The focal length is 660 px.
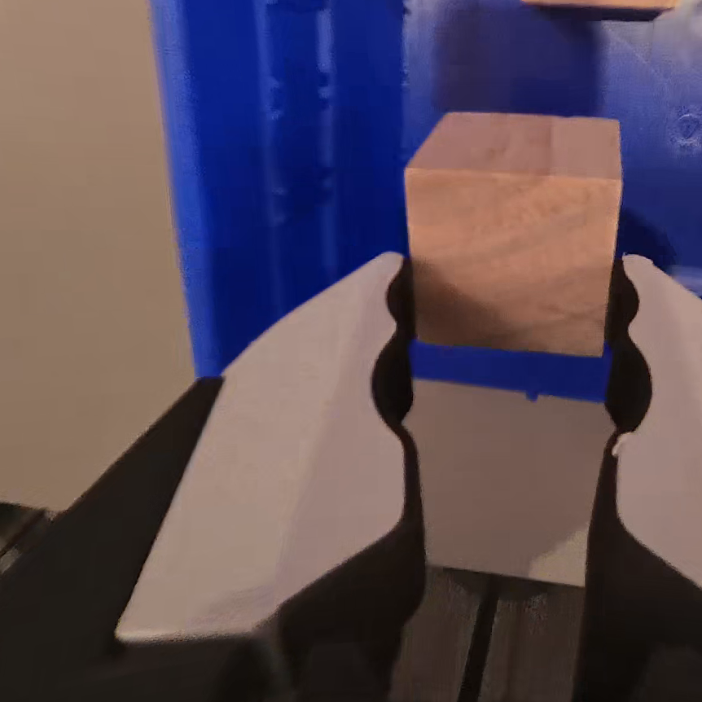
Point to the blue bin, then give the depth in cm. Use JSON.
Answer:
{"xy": [269, 3], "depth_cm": 14.1}

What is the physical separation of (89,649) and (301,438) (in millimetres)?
30

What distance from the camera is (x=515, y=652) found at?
1.29 metres

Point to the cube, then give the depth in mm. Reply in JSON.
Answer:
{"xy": [513, 231], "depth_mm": 114}

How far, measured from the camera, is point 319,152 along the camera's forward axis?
17.1 centimetres

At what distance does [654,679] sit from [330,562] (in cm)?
3.3

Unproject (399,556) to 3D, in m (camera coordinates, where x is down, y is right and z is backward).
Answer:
(0.022, 0.006, -0.073)

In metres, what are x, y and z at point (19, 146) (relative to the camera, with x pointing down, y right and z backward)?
(-0.074, -0.113, -0.270)

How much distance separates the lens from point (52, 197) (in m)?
0.27

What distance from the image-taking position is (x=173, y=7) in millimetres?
121

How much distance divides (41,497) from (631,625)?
0.33 m

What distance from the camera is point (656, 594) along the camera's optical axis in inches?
2.49

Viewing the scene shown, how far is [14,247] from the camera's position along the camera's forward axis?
11.44 inches

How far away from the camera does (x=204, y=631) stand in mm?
68

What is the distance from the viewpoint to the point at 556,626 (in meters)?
1.24
